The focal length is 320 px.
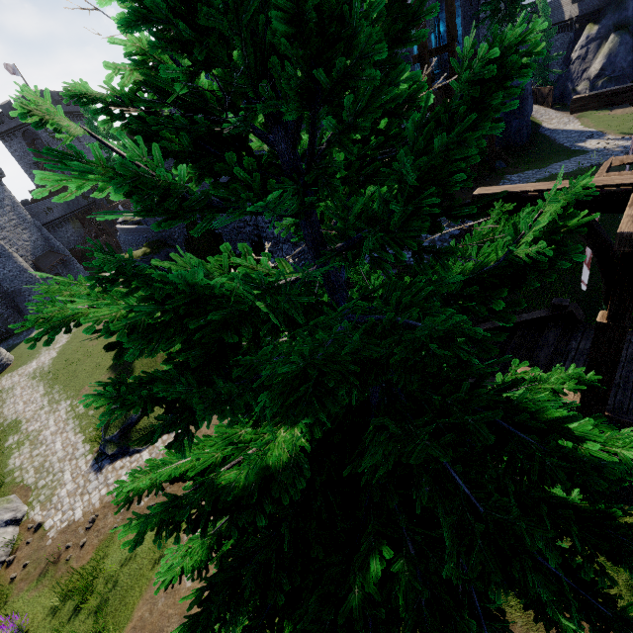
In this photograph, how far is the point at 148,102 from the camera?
2.24 meters

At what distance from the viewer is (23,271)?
3359cm

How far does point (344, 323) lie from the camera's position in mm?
1737

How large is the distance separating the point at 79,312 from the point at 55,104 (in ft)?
228

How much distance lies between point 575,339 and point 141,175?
10.5 metres

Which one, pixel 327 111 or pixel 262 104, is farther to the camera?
pixel 262 104

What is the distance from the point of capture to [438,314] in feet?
6.02

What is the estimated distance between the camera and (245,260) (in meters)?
2.77

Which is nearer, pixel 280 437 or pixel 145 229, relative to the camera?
pixel 280 437

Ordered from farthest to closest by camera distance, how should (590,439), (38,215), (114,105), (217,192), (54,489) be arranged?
(38,215)
(54,489)
(590,439)
(114,105)
(217,192)

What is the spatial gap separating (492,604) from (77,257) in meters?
56.7

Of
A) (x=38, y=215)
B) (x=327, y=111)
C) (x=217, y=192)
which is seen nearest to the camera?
(x=327, y=111)

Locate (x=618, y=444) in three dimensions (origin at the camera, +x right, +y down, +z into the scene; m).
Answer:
(2.48, 1.05, 2.60)

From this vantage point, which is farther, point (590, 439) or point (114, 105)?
point (590, 439)

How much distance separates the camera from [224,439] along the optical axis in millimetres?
2664

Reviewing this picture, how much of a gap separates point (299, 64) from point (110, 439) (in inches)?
667

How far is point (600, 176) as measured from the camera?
4.07m

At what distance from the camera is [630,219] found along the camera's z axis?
297 cm

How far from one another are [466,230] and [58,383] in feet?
87.0

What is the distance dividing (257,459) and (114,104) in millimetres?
2851

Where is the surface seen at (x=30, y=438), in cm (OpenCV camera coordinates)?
(-1541, 657, 1703)

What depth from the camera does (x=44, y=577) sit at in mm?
10328

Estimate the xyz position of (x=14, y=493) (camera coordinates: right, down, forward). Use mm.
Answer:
(-13343, 7796, 13977)
